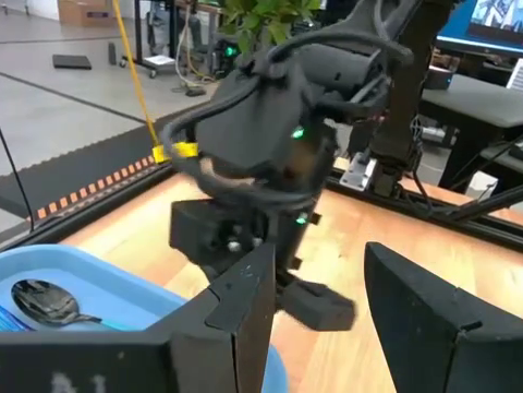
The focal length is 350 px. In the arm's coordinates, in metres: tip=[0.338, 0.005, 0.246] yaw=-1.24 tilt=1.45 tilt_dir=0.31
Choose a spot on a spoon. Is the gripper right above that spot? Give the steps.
Spoon: pixel (46, 302)
Going straight down, the gripper lands: below the image
Gap right in the image ≈ -0.216 m
Gap up in the image ≈ 0.172 m
Image right, in the arm's axes = (cos(yaw), sin(yaw)) = (cos(-1.24), sin(-1.24)) = (0.325, -0.946)
Image up, in the arm's axes = (-sin(yaw), cos(yaw)) = (0.946, 0.325)
Move = gap right × image right + gap up × image up = -0.216 × (0.325, -0.946) + 0.172 × (0.946, 0.325) = (0.093, 0.260) m
Goal = tip + move = (0.338, 0.005) + (0.093, 0.260) = (0.431, 0.265) m
Length of the move = √(0.093² + 0.260²) = 0.276 m
Lined up (within 0.02 m)? 0.276 ≥ 0.02, so no
